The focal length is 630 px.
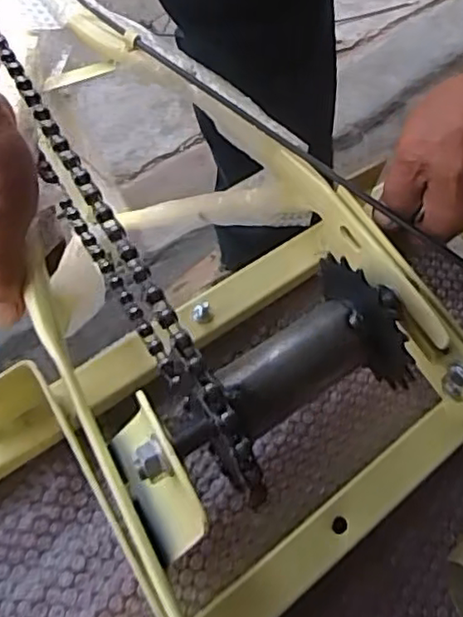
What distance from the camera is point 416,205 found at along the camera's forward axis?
14.11 inches

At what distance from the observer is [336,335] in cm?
31.1

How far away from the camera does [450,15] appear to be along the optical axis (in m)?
0.981

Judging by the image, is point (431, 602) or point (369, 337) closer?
point (369, 337)

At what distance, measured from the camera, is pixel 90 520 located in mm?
397

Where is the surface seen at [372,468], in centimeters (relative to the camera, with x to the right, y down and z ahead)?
(8.7, 9.1, 40.8)

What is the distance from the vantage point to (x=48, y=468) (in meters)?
0.404

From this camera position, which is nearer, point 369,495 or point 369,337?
point 369,337

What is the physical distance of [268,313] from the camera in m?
0.440

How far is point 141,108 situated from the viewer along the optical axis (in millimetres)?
968

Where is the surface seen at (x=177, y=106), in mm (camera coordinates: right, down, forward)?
(-81, -306, 931)

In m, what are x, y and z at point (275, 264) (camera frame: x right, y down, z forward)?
(0.031, -0.032, 0.433)

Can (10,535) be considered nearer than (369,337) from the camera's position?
No

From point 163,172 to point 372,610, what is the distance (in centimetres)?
62.5

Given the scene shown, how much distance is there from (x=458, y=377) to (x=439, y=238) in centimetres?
7.7

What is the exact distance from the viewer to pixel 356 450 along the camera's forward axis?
1.373 ft

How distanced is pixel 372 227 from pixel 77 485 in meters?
0.220

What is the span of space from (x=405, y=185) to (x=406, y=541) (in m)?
0.209

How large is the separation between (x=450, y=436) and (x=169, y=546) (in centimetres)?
17.9

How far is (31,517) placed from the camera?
39.8 centimetres

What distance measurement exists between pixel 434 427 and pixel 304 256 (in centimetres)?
13.3
